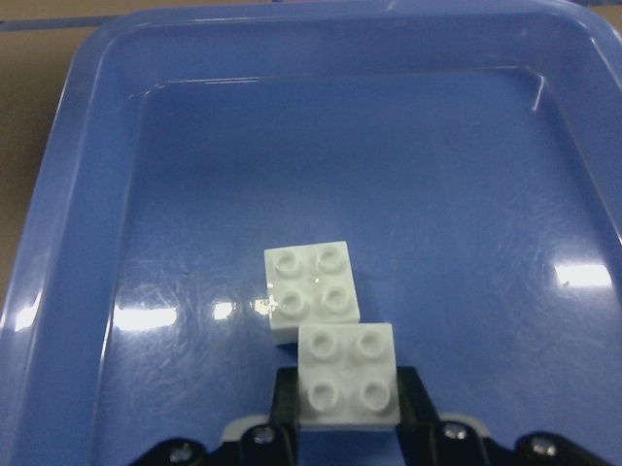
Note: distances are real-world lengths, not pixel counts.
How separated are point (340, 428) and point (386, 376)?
0.071 feet

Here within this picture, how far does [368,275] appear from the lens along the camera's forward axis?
0.19 metres

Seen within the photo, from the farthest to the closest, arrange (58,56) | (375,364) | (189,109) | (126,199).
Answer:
(58,56) → (189,109) → (126,199) → (375,364)

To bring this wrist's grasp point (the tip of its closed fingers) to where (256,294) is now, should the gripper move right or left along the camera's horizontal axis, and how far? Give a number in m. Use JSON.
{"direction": "left", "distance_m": 0.035}

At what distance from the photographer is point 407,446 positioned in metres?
0.13

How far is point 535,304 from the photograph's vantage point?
7.18 inches

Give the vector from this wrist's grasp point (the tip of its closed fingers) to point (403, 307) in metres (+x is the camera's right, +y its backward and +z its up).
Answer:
(0.025, -0.022, 0.028)

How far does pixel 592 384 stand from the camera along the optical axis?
0.17 metres

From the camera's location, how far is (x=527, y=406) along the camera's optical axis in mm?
163

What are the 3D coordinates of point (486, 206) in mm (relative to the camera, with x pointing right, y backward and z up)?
(79, -206, 12)

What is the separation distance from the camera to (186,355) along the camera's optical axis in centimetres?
17.2

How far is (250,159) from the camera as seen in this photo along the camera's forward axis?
0.22m

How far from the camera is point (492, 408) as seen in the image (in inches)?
6.40

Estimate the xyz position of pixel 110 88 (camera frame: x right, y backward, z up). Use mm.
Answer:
(-98, -218, 70)

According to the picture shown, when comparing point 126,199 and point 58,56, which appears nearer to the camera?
point 126,199

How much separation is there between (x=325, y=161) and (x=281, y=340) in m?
0.09

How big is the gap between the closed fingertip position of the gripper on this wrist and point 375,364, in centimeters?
2.2

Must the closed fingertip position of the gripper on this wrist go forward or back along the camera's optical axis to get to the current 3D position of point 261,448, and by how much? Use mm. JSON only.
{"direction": "back", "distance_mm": 53}

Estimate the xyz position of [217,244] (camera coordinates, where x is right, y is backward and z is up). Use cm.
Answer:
(-4.2, -19.6, -0.5)

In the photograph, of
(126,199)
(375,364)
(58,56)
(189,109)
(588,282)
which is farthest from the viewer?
(58,56)

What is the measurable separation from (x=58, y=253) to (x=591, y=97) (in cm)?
24.6

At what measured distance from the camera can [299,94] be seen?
24.2 centimetres

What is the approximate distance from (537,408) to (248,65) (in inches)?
8.18

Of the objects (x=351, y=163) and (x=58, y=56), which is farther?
(x=58, y=56)

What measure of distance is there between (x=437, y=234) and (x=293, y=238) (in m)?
0.06

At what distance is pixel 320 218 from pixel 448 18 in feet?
0.42

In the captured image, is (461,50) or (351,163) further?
(461,50)
